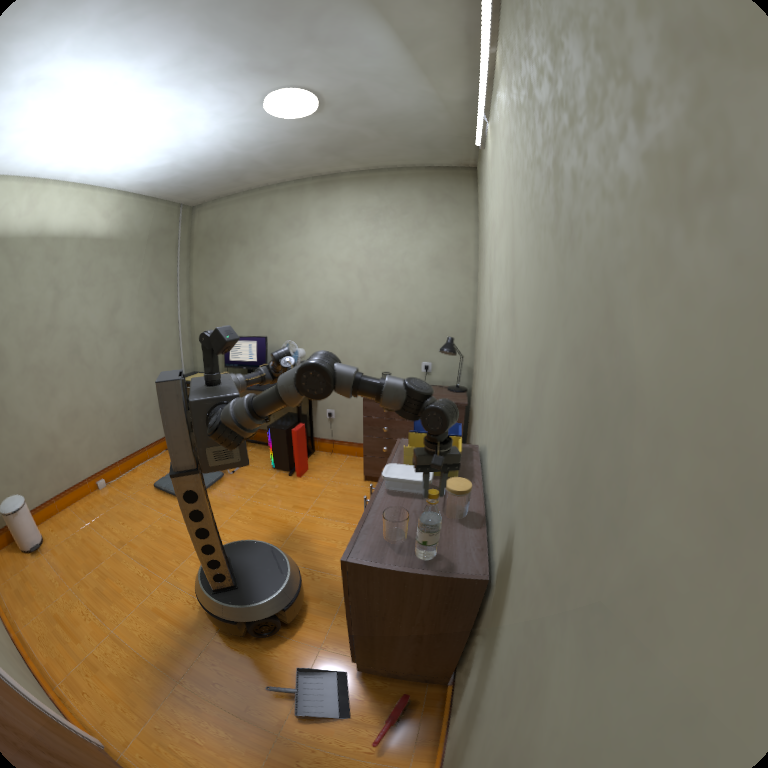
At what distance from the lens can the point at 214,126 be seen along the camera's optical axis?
1378mm

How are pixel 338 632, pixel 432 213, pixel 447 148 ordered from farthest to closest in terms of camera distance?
1. pixel 432 213
2. pixel 447 148
3. pixel 338 632

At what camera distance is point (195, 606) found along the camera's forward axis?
1.211 metres

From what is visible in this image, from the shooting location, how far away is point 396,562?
0.807 metres

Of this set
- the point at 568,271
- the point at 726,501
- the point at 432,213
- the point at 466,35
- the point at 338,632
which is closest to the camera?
the point at 726,501

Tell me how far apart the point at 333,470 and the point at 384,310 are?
1.487 metres

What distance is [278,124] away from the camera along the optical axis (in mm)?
1517

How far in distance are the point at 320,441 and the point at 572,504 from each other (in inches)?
116.51

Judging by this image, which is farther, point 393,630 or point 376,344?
point 376,344

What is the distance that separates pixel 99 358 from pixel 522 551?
3219 millimetres

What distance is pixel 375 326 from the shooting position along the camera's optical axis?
8.985 feet

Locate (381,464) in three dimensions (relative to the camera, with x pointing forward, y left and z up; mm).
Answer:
(2544, 20, -652)

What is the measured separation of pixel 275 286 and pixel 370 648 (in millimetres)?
2904

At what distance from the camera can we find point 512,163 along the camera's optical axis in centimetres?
76.0

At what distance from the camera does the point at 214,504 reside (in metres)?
2.141

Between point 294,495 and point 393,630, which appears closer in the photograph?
point 393,630

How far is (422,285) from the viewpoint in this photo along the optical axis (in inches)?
100.97

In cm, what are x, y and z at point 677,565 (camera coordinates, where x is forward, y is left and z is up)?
(12.4, -19.6, -12.1)

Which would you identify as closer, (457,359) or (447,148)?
(447,148)

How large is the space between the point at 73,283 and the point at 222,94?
6.330 feet

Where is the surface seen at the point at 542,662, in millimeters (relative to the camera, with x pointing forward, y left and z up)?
(273, -210, -369)

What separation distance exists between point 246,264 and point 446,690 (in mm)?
3577

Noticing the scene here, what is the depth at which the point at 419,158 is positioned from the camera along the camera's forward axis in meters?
2.139
